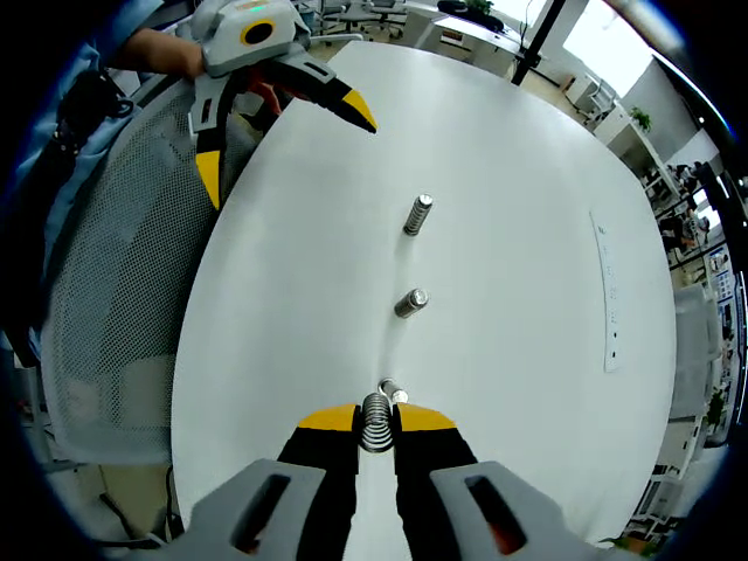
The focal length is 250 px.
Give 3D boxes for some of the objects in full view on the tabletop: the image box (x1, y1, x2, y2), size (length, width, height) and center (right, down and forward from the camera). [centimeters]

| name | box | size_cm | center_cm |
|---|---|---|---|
| silver metal cylinder | [394, 289, 429, 318] | [1.4, 1.4, 5.8] | [2.9, 2.2, 20.3] |
| silver metal cylinder | [403, 194, 434, 236] | [1.4, 1.4, 5.8] | [4.1, -5.9, 22.9] |

